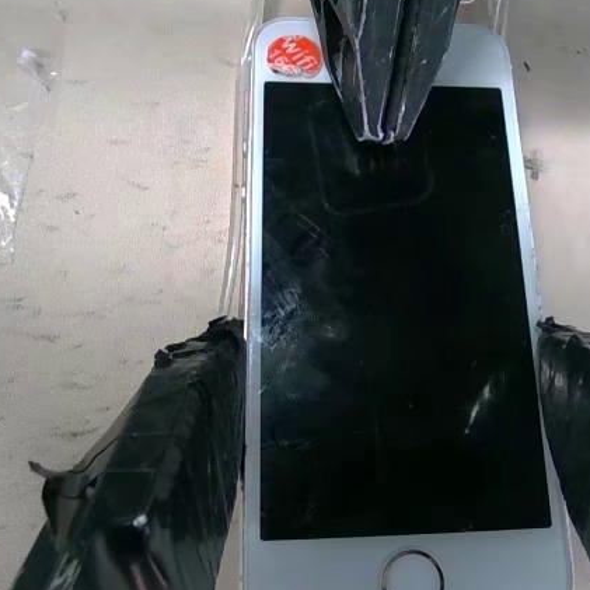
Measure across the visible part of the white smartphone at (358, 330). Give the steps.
Physical size ≈ 5.2 cm
Opposite edges: (247, 330), (534, 330)
Size in pixels = 534 - 247 = 287 px
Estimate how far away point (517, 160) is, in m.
0.113
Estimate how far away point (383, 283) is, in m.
0.101
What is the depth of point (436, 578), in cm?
8.7
